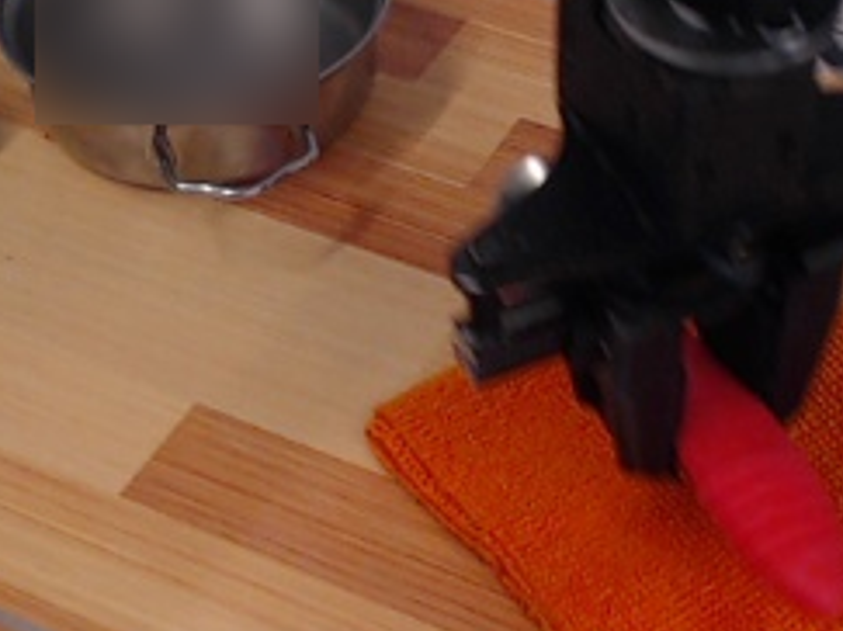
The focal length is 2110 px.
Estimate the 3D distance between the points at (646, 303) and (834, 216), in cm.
4.3
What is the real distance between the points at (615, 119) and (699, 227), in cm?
2.5
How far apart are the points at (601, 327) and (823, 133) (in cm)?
5.6
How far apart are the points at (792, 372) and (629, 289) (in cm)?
4.9
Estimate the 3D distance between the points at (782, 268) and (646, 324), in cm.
3.3
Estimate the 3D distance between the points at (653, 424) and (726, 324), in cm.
3.8
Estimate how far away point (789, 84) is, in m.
0.362
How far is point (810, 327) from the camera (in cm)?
40.8
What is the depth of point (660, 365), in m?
0.394
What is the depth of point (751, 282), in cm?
40.6
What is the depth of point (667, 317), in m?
0.387
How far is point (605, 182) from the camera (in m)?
0.386
